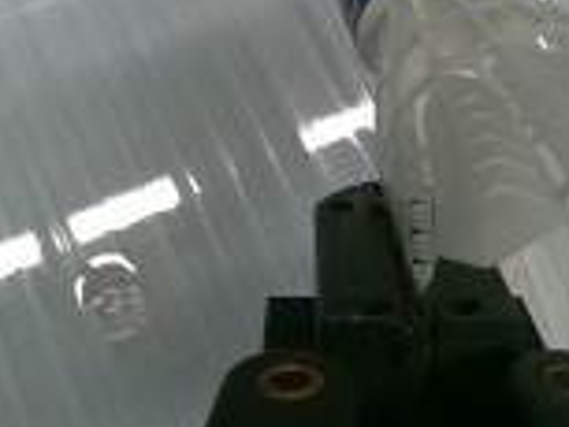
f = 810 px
Q1. Compute the depth of the point at (x=87, y=176) in camera coordinates. Answer in cm. No need to be exact.
A1. 19 cm

Q2. Quick one: depth of the point at (x=135, y=124) (cm)? No need to be exact.
A2. 19 cm

Q3. Find the distance between the point at (x=184, y=42) and the camera. Answer in cm. No need to be exact.
A3. 20 cm

Q4. Tell me the distance between the camera and the point at (x=150, y=220). Answer in cm. No need to be exact.
A4. 19 cm

